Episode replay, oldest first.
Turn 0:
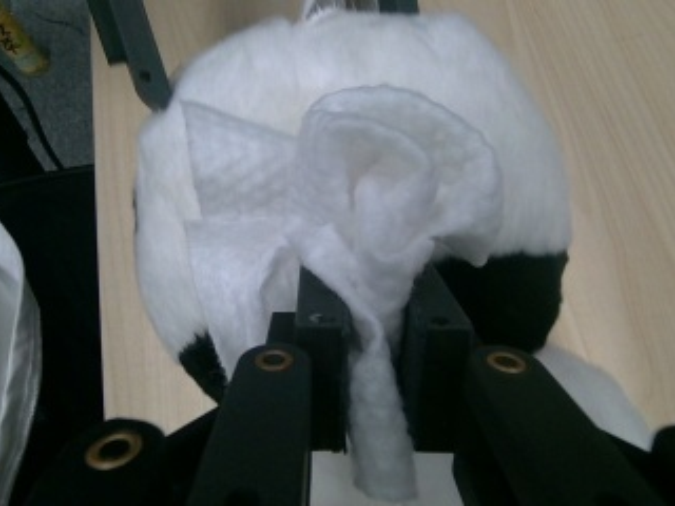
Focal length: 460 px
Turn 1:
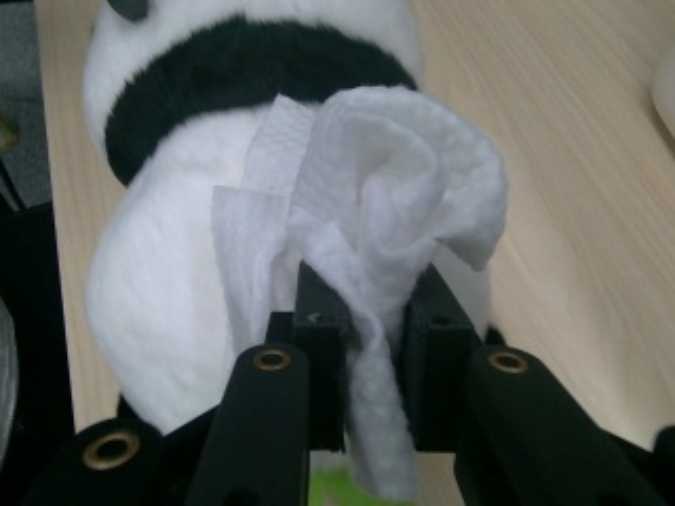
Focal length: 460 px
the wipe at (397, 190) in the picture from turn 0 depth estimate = 9 centimetres
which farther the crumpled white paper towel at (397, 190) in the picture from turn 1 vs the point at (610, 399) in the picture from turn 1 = the point at (610, 399) in the picture from turn 1
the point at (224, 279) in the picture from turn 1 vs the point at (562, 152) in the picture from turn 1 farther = the point at (562, 152) in the picture from turn 1
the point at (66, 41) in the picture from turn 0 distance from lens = 111 centimetres
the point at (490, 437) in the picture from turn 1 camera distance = 6 centimetres
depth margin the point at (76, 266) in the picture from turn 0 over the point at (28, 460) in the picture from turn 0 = 5 centimetres
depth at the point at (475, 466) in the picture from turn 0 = 7 centimetres
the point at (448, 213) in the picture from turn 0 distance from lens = 9 centimetres
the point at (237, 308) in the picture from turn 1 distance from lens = 10 centimetres
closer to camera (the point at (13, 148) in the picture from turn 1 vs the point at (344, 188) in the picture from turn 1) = the point at (344, 188) in the picture from turn 1
